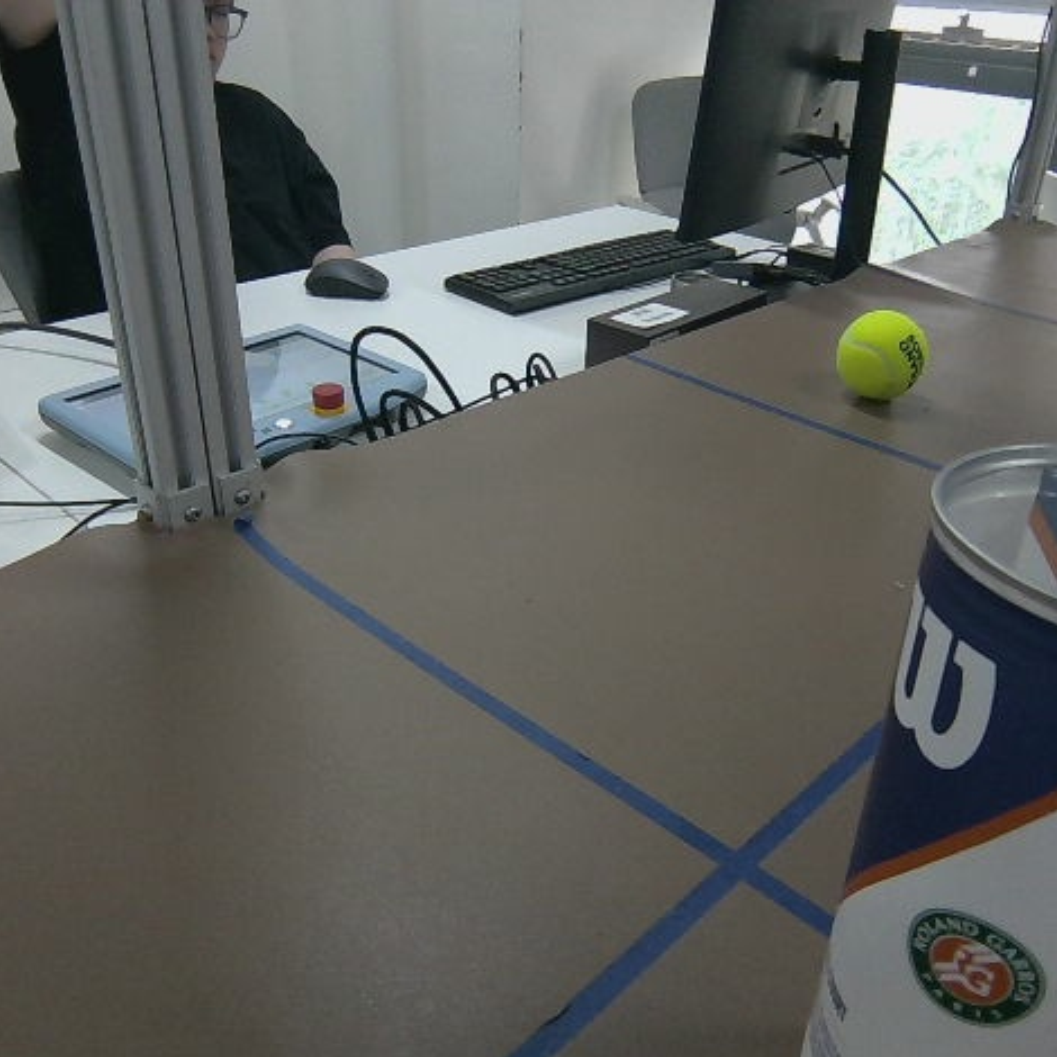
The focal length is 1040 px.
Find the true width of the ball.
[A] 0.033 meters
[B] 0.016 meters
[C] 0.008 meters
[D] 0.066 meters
D
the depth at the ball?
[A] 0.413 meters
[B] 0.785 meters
B
